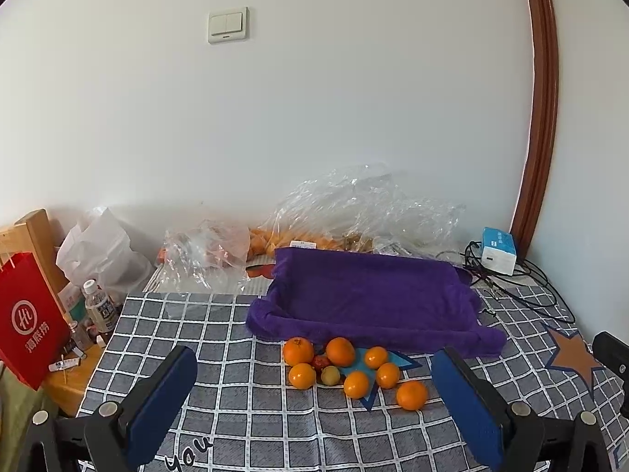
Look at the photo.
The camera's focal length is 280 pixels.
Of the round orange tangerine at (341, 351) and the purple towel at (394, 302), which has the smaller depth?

round orange tangerine

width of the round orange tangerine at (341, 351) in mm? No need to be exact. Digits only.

38

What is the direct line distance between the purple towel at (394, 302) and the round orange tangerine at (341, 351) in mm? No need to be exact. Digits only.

169

